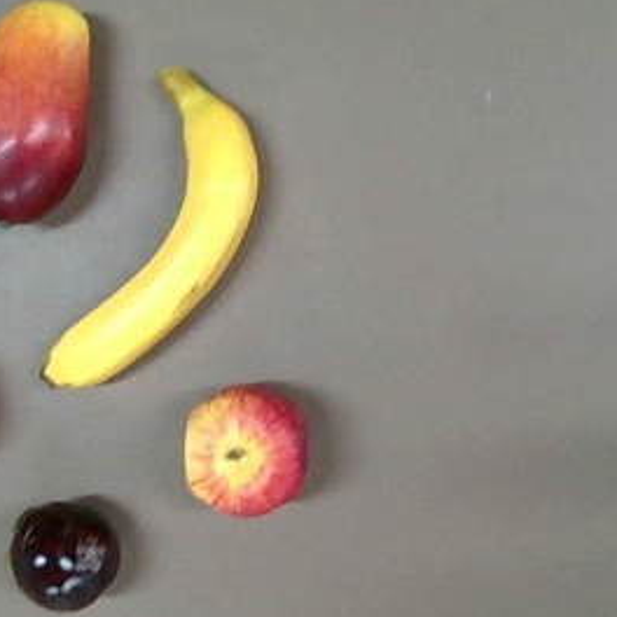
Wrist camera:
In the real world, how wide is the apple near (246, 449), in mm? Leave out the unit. 64
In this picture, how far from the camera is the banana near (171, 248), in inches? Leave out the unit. 19.2
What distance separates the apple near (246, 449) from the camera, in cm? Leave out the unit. 46.7
